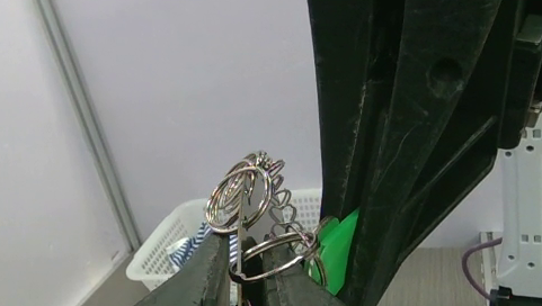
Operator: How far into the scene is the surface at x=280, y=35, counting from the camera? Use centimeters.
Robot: 82.2
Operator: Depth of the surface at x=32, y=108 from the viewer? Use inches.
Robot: 34.3
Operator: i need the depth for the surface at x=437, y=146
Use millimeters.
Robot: 143
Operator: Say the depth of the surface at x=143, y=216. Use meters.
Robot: 1.067
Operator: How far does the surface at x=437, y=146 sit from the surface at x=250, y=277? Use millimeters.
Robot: 67
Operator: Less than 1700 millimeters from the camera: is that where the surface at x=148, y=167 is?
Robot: Yes
